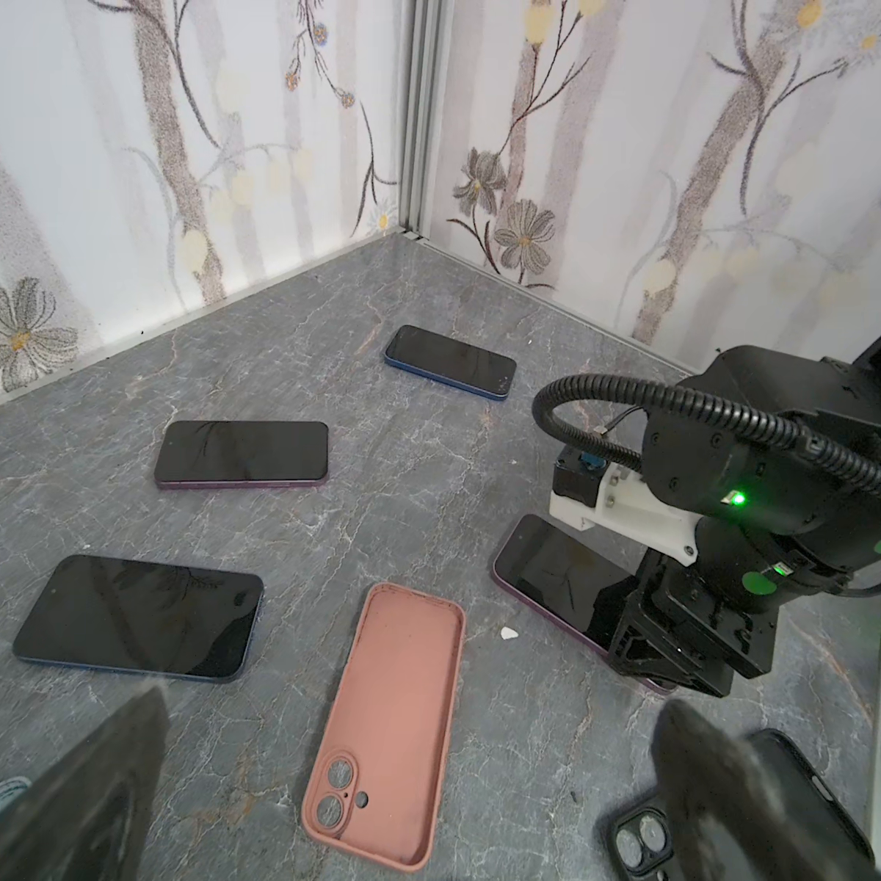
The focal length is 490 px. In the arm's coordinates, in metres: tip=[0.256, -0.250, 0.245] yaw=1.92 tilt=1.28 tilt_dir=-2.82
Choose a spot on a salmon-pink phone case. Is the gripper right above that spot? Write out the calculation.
Salmon-pink phone case: at (379, 769)
Going straight down, the gripper lands: below the picture
Error right in the picture ≈ 0.007 m
Error up in the picture ≈ 0.053 m
Picture right, in the arm's axes = (cos(yaw), sin(yaw)) = (cos(1.92), sin(1.92)) = (-0.342, 0.940)
Picture up, in the arm's axes = (-sin(yaw), cos(yaw)) = (-0.940, -0.342)
Move = error right × picture right + error up × picture up = 0.007 × (-0.342, 0.940) + 0.053 × (-0.940, -0.342) = (-0.052, -0.012) m
Target = tip + move = (0.256, -0.250) + (-0.052, -0.012) = (0.204, -0.262) m
Distance to move = √((-0.052)² + (-0.012)²) = 0.053 m
Lined up (within 0.02 m)? 0.053 ≥ 0.02, so no
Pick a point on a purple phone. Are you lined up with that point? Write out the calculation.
Purple phone: at (212, 454)
Going straight down, the gripper lands: below the picture
Error right in the picture ≈ -0.150 m
Error up in the picture ≈ 0.275 m
Picture right, in the arm's axes = (cos(yaw), sin(yaw)) = (cos(1.92), sin(1.92)) = (-0.342, 0.940)
Picture up, in the arm's axes = (-sin(yaw), cos(yaw)) = (-0.940, -0.342)
Move = error right × picture right + error up × picture up = -0.150 × (-0.342, 0.940) + 0.275 × (-0.940, -0.342) = (-0.207, -0.235) m
Target = tip + move = (0.256, -0.250) + (-0.207, -0.235) = (0.049, -0.485) m
Distance to move = √((-0.207)² + (-0.235)²) = 0.313 m
Lined up (within 0.02 m)? 0.313 ≥ 0.02, so no
